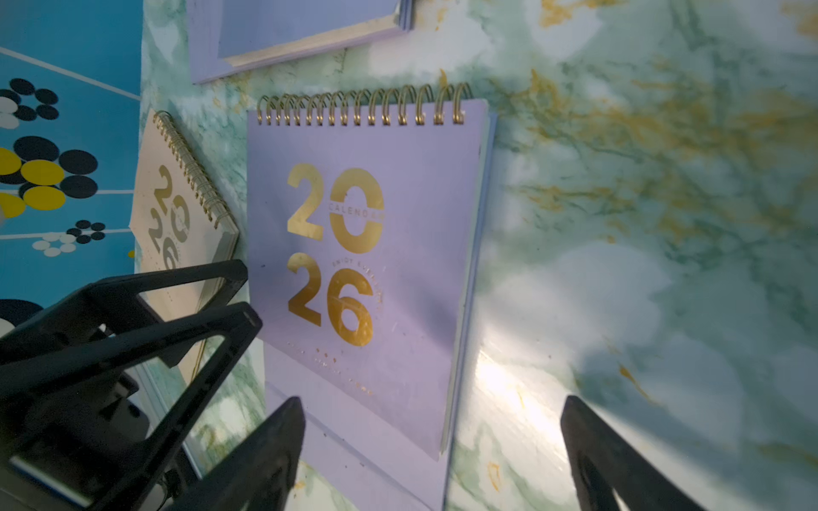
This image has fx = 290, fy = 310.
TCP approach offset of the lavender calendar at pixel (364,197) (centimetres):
6.9
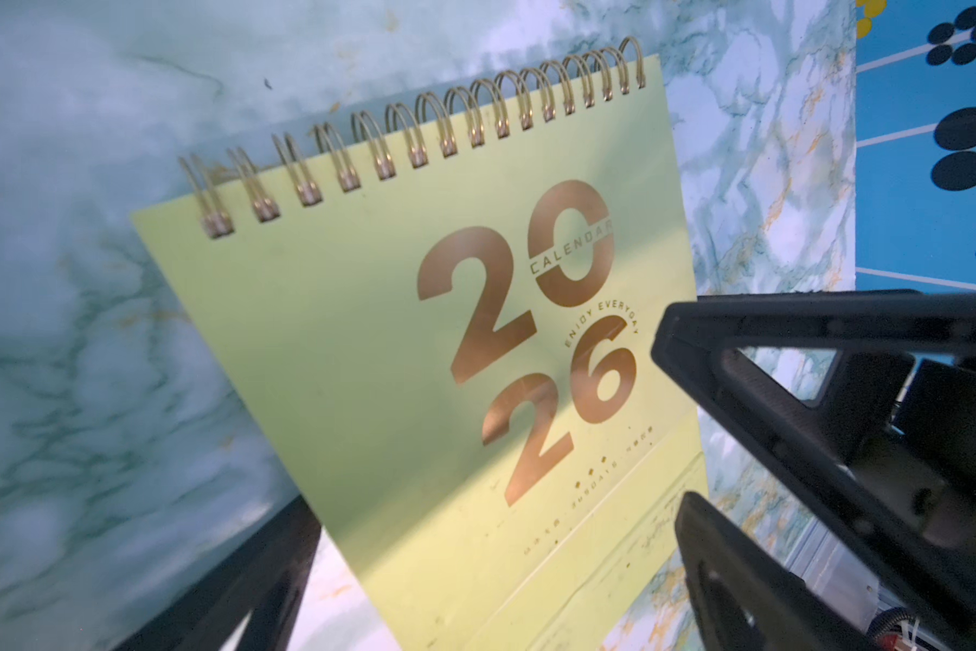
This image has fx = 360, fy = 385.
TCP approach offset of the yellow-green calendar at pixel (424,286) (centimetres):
2.4
